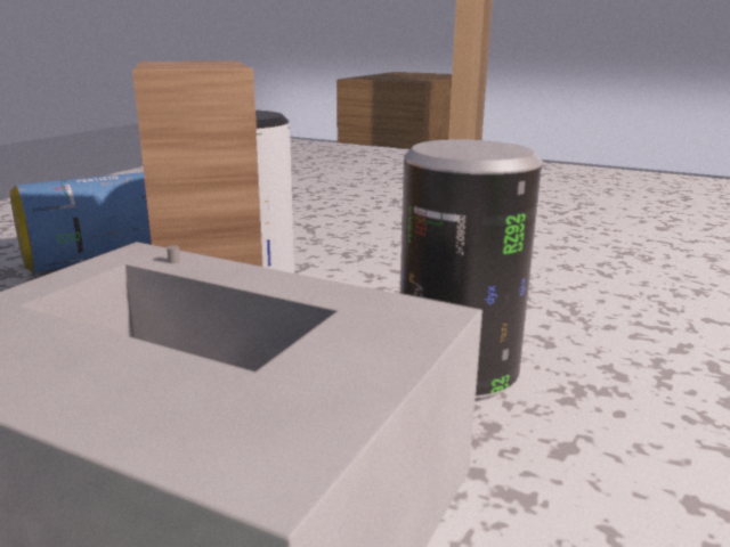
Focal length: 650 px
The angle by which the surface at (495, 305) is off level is 90°.
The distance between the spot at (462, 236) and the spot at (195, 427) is 16.1 cm.
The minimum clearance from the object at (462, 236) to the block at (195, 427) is 4.6 cm.
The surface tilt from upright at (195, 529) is 0°.
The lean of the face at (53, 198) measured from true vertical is 51°.
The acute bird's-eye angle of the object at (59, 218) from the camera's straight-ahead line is 58°.
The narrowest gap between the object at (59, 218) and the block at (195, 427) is 17.4 cm.
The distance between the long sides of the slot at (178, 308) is 5.4 cm.
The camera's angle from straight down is 69°.
